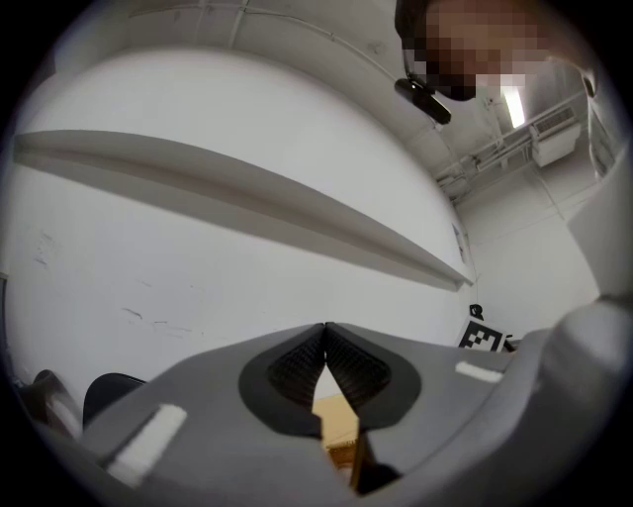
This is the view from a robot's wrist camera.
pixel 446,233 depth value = 1259 mm
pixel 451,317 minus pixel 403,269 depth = 349 mm
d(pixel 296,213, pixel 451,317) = 1904 mm
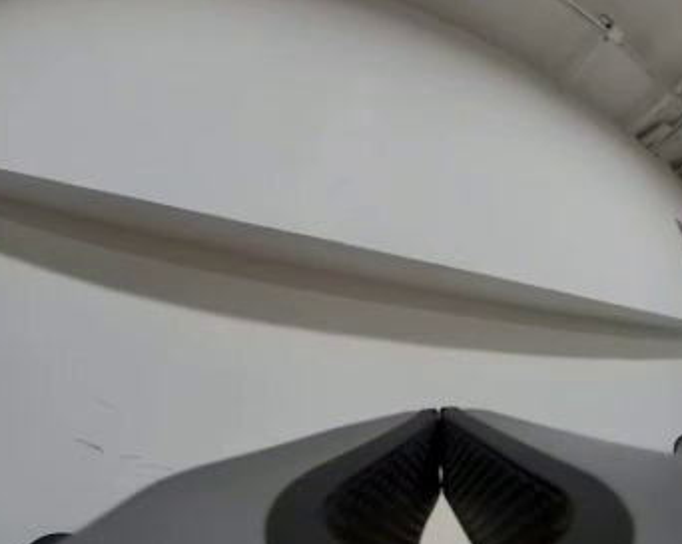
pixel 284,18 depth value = 982 mm
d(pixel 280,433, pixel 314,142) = 664 mm
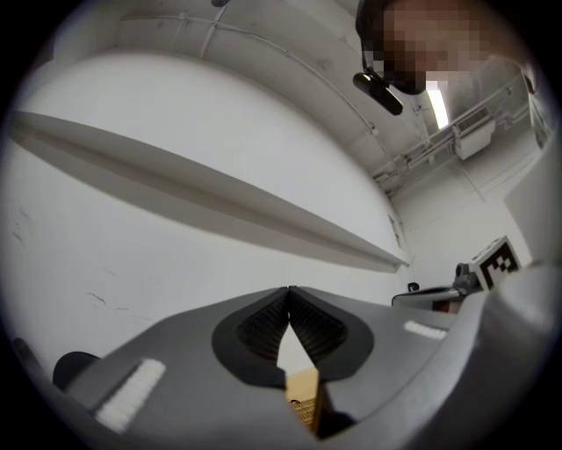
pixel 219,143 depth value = 437 mm
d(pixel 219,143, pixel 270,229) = 426 mm
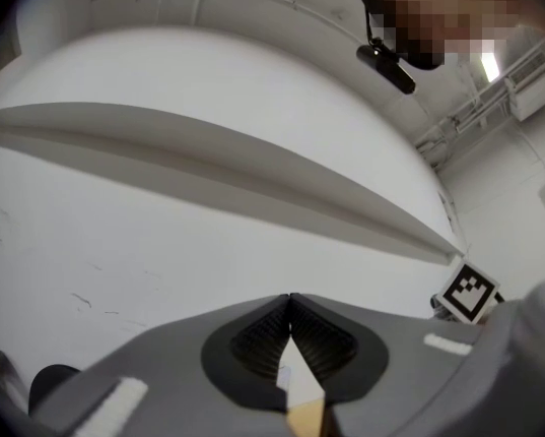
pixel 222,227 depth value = 420 mm
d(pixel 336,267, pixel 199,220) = 474 mm
